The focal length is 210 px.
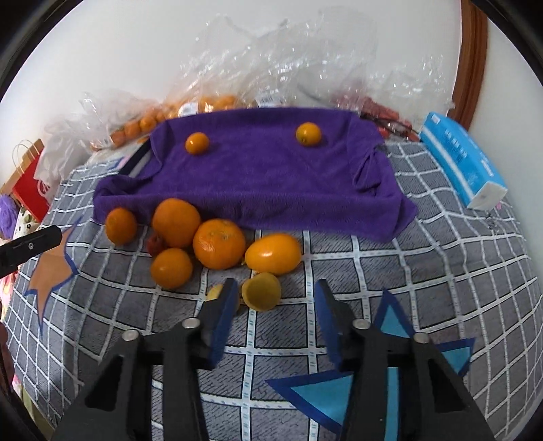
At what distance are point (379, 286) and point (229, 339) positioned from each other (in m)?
0.120

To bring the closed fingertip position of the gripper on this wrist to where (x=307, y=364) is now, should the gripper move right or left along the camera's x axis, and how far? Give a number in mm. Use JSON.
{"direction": "right", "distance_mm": 20}

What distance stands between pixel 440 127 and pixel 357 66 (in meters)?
0.154

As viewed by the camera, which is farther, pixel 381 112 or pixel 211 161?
pixel 381 112

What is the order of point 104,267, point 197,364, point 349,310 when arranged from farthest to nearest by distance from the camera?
point 104,267 → point 349,310 → point 197,364

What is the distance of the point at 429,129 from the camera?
23.4 cm

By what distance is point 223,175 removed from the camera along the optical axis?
0.235 meters

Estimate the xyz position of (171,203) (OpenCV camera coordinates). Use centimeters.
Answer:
(-8.6, -2.3, 15.8)

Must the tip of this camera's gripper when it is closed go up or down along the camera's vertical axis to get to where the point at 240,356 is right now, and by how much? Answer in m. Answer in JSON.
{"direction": "down", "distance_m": 0.049}

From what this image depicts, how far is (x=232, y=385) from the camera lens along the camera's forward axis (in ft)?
0.351

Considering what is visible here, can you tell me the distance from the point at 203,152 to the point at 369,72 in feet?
1.241

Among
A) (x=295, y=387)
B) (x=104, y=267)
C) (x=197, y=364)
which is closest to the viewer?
(x=197, y=364)

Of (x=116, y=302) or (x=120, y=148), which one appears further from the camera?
(x=120, y=148)

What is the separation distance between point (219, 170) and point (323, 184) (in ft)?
0.410

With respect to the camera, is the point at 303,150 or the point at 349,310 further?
the point at 303,150

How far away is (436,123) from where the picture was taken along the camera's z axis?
0.702 ft

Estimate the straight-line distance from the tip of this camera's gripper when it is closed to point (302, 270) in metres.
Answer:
0.040

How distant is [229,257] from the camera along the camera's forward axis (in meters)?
0.154

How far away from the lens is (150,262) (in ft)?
0.568

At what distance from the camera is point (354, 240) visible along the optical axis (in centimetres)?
17.3

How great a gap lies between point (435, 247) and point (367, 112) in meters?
0.259

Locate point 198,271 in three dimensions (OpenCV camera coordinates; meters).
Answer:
(-0.065, 0.034, 0.167)

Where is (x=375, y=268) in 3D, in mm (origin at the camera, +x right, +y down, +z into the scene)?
(83, 31, 157)

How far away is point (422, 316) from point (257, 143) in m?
0.279

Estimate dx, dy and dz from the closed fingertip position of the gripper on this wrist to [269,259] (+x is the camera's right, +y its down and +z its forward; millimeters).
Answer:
(-5, -16, 18)

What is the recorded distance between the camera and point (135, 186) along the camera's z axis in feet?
0.752

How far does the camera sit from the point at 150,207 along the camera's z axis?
0.180 meters
